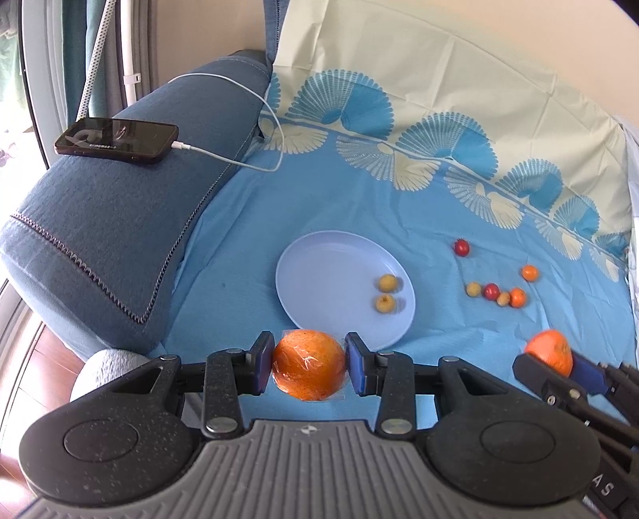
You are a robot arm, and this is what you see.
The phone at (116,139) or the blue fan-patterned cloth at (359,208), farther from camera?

the blue fan-patterned cloth

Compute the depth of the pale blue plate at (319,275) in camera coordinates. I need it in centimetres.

41.4 centimetres

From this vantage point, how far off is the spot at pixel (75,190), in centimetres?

22.5 centimetres

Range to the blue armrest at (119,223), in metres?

0.248 metres

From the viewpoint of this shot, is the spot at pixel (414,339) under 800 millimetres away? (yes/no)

yes

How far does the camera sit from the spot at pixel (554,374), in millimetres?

112 millimetres

